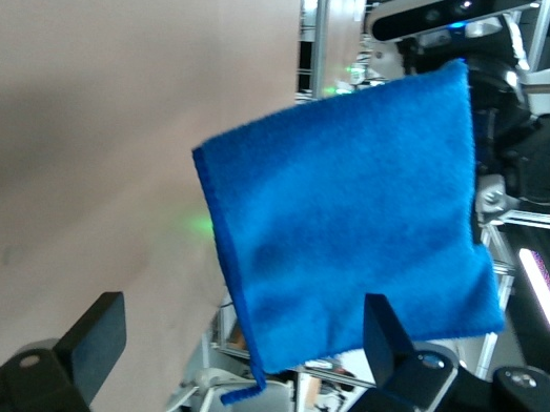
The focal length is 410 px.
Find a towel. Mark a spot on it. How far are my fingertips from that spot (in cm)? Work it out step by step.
Where the fingertips would meet: at (244, 318), depth ≈ 16.4 cm
Towel: at (338, 196), depth ≈ 19.9 cm
Forward = object depth - fingertip depth = 19.9 - 16.4 = 3.5 cm
Right of the fingertips ≈ 4.3 cm
Down from the fingertips ≈ -4.7 cm
Total distance = √(forward² + right² + down²) = √(3.5² + 4.3² + (-4.7)²) = 7.3 cm
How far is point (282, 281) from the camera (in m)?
0.204
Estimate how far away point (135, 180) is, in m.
0.628
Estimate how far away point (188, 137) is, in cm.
78.7
